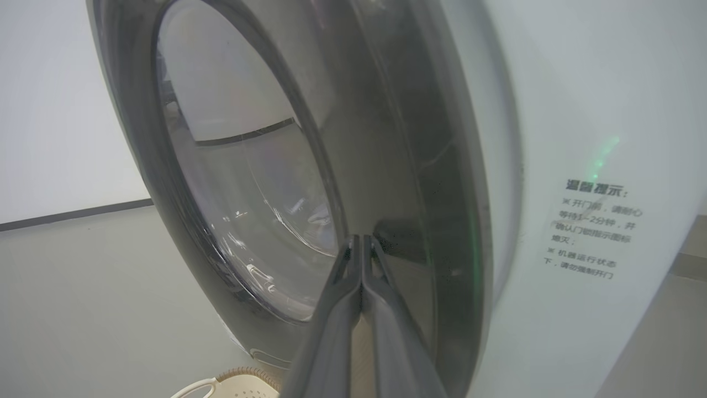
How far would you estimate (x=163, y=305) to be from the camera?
787 millimetres

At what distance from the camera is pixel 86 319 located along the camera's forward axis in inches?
30.10

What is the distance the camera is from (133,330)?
71.1 cm

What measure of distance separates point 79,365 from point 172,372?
0.876 ft

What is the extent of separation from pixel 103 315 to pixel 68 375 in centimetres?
20.7

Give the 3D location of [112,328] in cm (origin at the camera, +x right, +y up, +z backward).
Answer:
(-67.4, -36.4, -72.6)

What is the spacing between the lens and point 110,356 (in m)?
0.637

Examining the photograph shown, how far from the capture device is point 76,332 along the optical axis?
71.8cm

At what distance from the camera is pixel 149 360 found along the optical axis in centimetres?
61.8

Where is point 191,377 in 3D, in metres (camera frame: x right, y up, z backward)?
(-0.344, -0.383, -0.560)

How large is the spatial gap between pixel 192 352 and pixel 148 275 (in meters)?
0.467

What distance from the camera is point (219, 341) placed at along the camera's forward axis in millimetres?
646

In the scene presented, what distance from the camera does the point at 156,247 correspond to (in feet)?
3.466

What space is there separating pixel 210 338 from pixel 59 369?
37.9cm

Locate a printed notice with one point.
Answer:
[593, 229]
